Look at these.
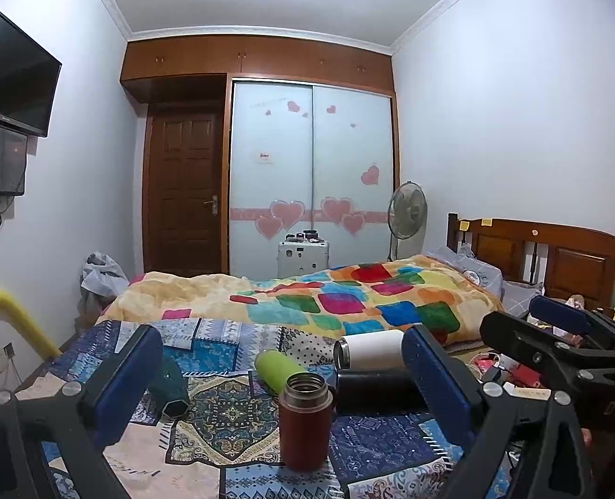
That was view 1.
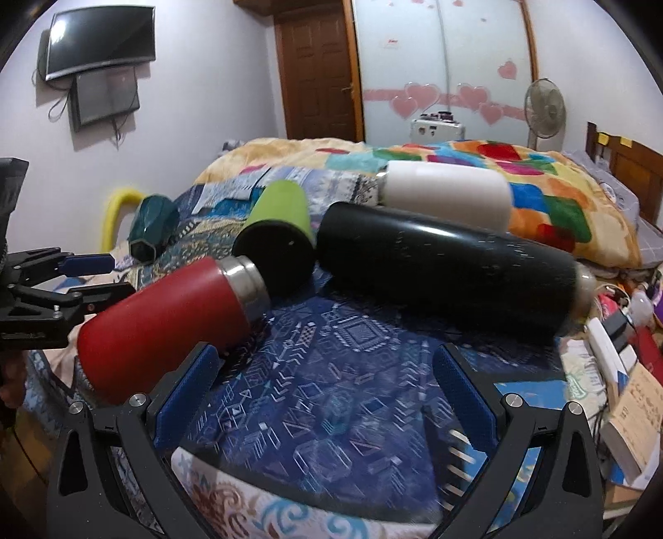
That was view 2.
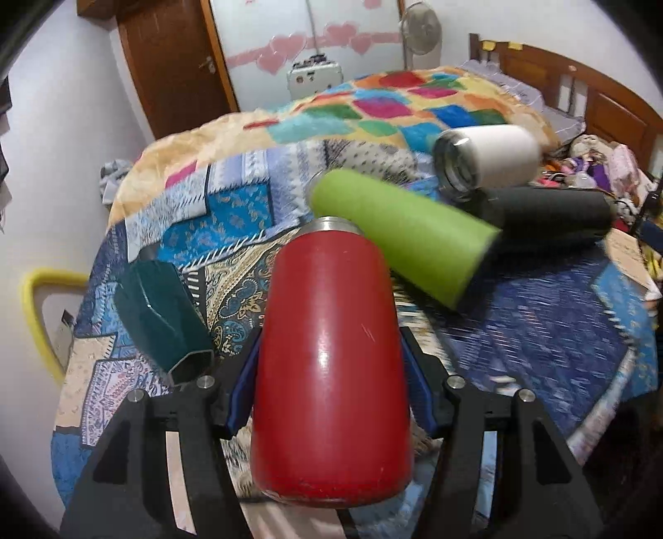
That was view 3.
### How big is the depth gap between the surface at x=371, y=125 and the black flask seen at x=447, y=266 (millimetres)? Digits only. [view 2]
1671

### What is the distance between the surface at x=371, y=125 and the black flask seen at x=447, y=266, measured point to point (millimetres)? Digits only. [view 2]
2087

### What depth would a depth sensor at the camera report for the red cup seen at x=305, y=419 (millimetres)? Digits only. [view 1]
266

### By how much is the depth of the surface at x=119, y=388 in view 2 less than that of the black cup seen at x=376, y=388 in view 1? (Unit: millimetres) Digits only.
307

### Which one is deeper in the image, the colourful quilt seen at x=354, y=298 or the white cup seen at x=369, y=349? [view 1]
colourful quilt

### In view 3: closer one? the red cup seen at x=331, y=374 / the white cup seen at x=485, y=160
red cup

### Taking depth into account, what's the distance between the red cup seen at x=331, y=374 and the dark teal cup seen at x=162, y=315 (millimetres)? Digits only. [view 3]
142

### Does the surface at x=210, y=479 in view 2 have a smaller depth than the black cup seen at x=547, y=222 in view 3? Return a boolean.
True

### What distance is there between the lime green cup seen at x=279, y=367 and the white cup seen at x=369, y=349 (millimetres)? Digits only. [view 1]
166

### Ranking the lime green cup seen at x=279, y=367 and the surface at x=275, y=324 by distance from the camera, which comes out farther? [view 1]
surface at x=275, y=324

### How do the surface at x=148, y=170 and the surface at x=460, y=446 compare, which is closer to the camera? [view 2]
surface at x=460, y=446

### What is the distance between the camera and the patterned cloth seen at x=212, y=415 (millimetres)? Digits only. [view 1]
379

